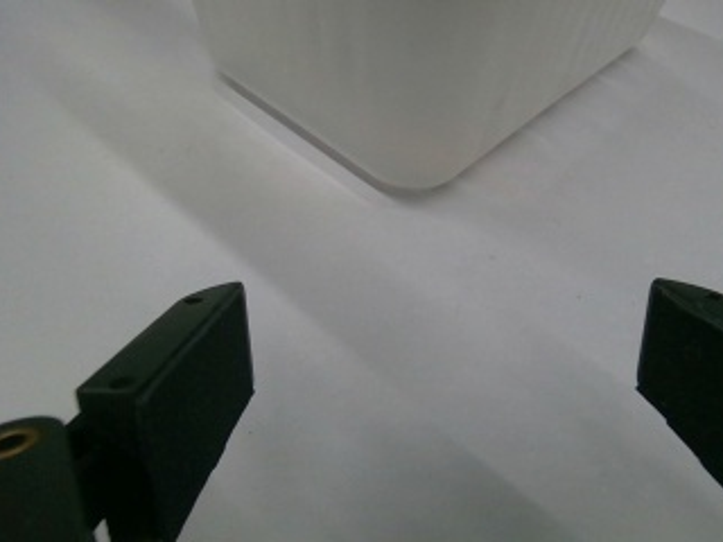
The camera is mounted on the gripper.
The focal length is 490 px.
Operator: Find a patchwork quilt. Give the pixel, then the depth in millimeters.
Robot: I can't tell, because I don't see any patchwork quilt.
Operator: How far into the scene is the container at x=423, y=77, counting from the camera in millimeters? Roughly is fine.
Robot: 140 mm
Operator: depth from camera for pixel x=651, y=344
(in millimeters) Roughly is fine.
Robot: 89 mm
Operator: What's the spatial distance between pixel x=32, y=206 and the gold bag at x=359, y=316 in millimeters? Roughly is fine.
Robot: This image doesn't seem to have a gold bag in it.
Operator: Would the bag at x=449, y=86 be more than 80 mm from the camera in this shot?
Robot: I don't see any bag in this image.
